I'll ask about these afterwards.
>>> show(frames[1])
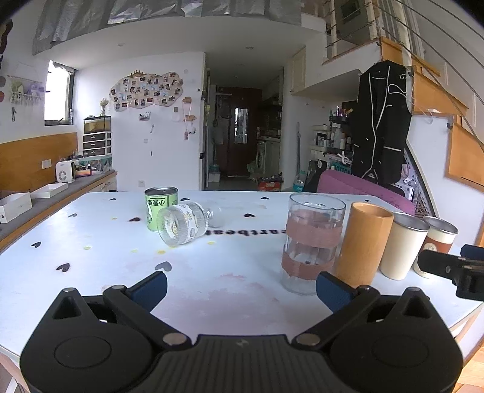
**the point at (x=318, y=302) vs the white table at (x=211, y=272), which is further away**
white table at (x=211, y=272)

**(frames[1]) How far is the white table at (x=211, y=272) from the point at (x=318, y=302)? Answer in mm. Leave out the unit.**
165

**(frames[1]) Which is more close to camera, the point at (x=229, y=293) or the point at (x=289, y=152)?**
point at (x=229, y=293)

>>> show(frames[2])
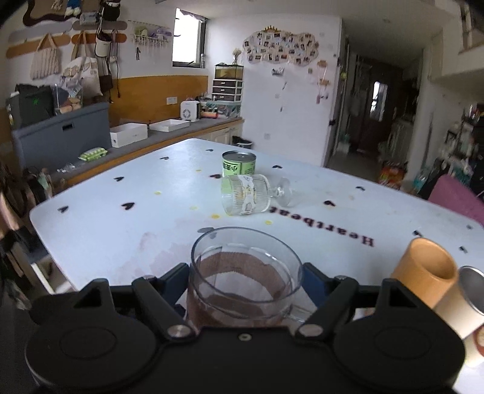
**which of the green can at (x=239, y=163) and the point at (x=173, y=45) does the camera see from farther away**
point at (x=173, y=45)

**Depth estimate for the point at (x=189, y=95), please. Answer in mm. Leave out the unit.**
2492

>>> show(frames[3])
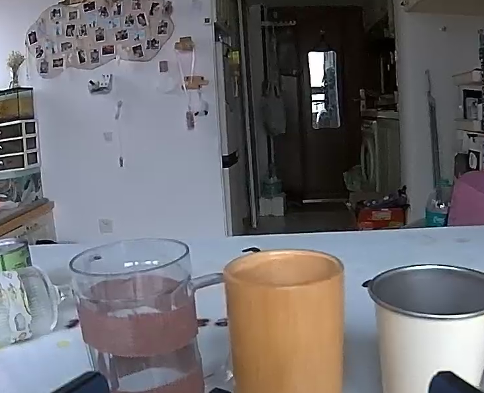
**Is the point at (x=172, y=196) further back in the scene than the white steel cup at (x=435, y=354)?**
yes

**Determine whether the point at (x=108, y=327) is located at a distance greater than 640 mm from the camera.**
no

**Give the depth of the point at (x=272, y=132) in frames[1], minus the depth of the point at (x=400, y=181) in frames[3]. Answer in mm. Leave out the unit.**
619

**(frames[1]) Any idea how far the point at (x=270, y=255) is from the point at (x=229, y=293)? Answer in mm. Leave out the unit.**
131

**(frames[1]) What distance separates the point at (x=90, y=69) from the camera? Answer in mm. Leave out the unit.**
1893

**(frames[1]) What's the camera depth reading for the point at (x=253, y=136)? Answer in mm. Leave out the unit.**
4503

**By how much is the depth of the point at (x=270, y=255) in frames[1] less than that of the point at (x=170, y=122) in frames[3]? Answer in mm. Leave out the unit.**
2325

